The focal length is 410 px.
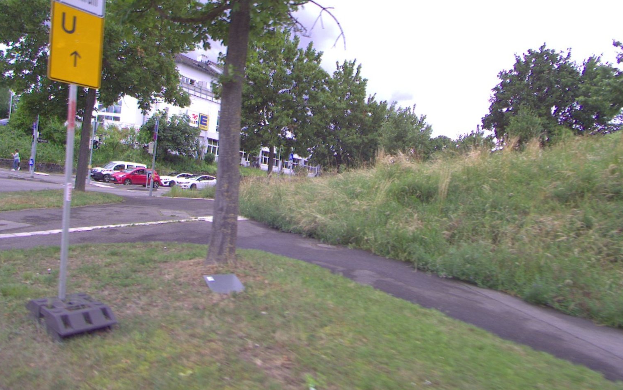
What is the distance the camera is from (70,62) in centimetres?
329

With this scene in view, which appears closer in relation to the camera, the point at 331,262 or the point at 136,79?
the point at 331,262

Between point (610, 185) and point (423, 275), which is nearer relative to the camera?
point (423, 275)

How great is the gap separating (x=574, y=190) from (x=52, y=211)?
1273cm

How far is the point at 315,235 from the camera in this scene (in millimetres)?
10486

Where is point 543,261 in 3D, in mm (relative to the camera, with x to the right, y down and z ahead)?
(3861, 1058, 6958)

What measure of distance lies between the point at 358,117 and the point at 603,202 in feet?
96.8

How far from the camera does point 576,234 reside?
8355 millimetres

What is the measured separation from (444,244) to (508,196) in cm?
313

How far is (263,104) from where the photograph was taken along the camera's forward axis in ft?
96.5

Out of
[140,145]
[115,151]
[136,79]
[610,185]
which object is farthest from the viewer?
[140,145]

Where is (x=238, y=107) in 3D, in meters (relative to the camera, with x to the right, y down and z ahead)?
(-1.03, -1.17, 5.66)

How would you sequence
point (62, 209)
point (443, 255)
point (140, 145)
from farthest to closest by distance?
point (140, 145) > point (62, 209) > point (443, 255)

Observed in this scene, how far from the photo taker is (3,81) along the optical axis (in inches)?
527

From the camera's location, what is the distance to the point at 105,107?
18636 mm

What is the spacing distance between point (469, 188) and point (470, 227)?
2367 mm

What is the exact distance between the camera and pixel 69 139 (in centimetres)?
3680

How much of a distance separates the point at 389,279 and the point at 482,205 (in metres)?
4.29

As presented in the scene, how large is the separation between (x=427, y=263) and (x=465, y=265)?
26.4 inches

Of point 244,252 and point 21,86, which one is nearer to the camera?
point 244,252

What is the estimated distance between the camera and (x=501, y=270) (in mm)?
7099

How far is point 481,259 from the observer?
6.94 metres

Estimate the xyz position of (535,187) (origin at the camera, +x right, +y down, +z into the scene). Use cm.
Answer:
(576, -18, 1073)
